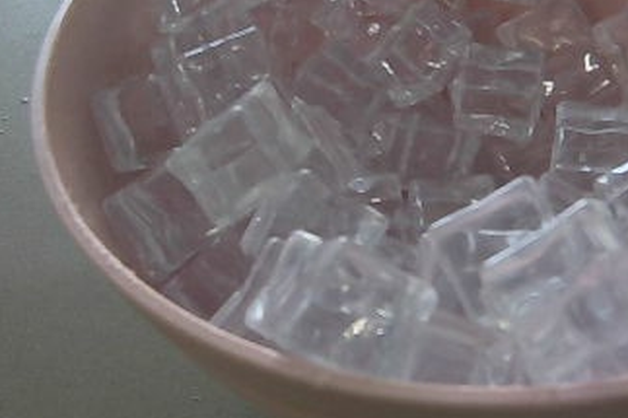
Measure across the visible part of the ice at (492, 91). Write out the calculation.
Physical size ≈ 2.6 cm
Edge pixels: (451, 86), (542, 98)
Size in the image = √((542 − 451)² + (98 − 86)²) = 92 px
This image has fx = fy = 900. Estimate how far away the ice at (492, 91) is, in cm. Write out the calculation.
Distance from the camera = focal length × physical size ÷ size in the image = 900 × 2.6 ÷ 92 = 25.4 cm
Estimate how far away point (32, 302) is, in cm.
28.1
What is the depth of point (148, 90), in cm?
23.4
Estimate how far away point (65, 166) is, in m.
0.193
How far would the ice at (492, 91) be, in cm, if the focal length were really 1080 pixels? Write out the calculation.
Distance from the camera = focal length × physical size ÷ size in the image = 1080 × 2.6 ÷ 92 = 30.5 cm
